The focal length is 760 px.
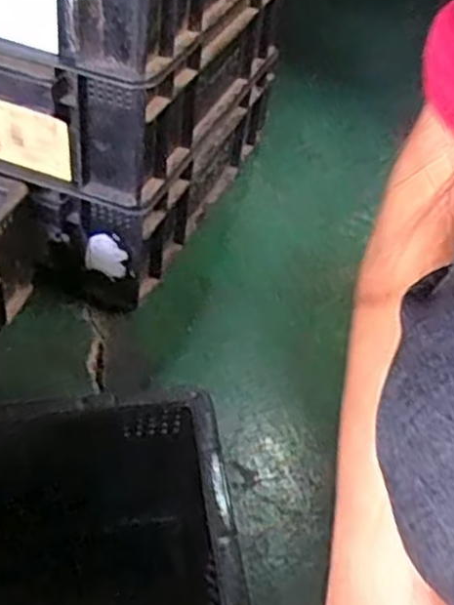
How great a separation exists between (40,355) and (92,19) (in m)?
0.280

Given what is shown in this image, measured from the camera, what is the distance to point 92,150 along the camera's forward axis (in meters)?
0.568

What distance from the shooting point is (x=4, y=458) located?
488 mm

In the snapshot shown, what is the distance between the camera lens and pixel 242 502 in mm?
546

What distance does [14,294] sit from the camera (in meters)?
0.645

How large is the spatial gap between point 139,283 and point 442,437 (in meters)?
0.493

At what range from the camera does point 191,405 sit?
0.457 metres

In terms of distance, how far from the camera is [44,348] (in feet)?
2.097

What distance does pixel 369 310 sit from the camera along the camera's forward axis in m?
0.340

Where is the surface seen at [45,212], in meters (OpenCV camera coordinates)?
(-0.145, -0.074, 0.608)

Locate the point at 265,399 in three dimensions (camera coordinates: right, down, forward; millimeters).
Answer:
(30, 72, 604)

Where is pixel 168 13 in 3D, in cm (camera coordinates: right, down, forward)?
(-4.1, -20.2, 50.9)

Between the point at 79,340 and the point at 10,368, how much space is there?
0.191 ft

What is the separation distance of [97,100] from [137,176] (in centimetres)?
6.3

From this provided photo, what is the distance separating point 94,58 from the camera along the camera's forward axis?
50.8 centimetres

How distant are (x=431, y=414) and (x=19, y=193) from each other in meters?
0.462

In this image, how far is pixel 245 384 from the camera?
2.027 ft

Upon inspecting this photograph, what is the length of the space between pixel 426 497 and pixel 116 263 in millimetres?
475
